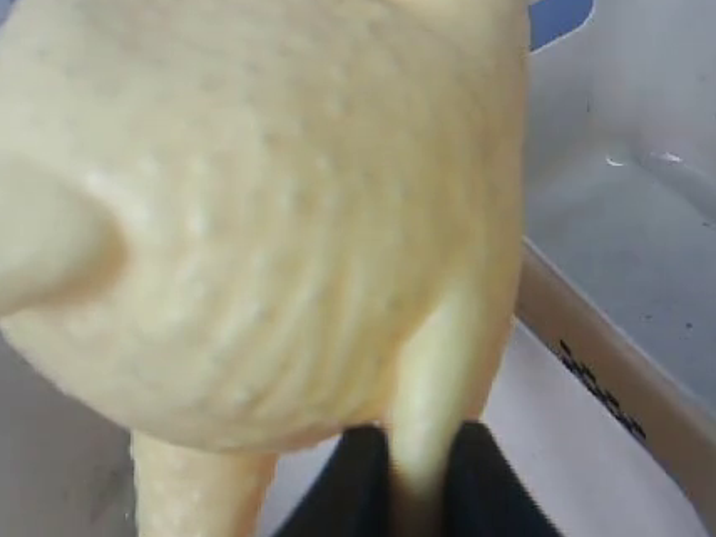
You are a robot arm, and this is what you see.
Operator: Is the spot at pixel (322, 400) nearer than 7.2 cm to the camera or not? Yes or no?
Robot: No
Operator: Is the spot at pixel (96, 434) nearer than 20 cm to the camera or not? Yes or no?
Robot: No
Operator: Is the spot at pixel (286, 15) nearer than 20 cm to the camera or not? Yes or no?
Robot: Yes
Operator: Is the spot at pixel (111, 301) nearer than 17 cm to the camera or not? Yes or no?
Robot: Yes
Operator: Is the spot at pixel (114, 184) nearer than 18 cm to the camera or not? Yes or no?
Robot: Yes
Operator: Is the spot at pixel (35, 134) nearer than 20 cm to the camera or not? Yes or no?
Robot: Yes
